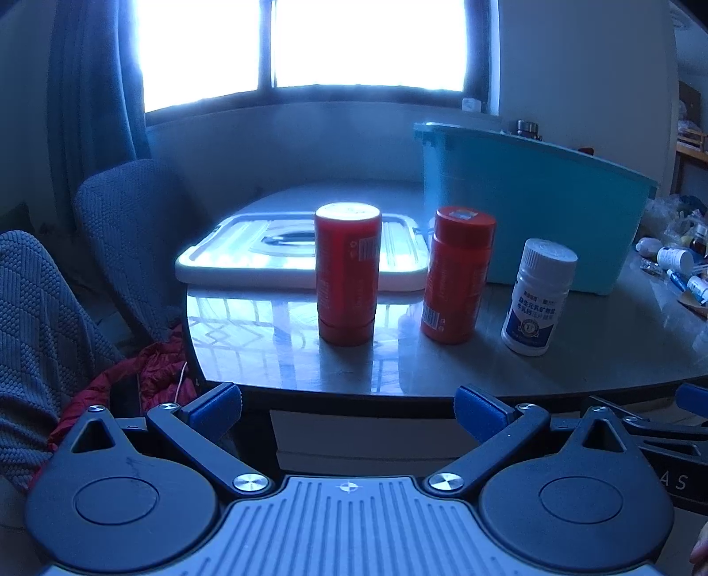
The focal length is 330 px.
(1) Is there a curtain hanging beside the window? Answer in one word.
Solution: Yes
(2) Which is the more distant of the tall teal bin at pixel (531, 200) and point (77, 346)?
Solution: point (77, 346)
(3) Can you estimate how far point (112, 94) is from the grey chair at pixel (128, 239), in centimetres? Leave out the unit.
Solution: 51.3
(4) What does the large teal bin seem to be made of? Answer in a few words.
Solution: Hard plastic
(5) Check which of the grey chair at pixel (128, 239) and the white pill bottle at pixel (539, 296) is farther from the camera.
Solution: grey chair
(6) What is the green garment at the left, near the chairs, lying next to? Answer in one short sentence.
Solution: The garment near the chairs is red, not green, and it lies next to the patterned chair covers.
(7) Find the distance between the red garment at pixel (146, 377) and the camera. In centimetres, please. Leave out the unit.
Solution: 56.1
